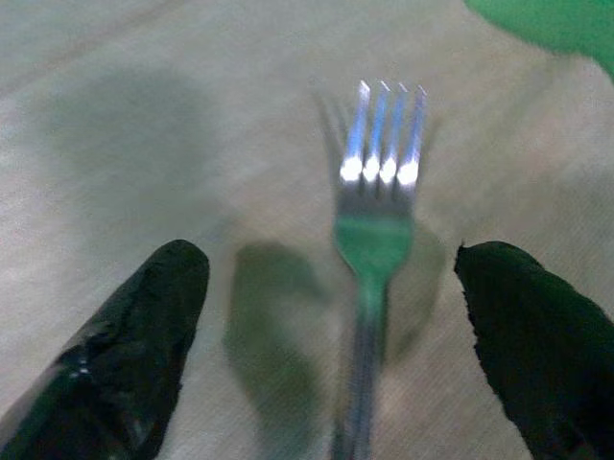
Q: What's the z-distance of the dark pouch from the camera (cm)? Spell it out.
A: Dark pouch not visible.
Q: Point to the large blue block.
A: No large blue block in view.
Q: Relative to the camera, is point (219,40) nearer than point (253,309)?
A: Nope.
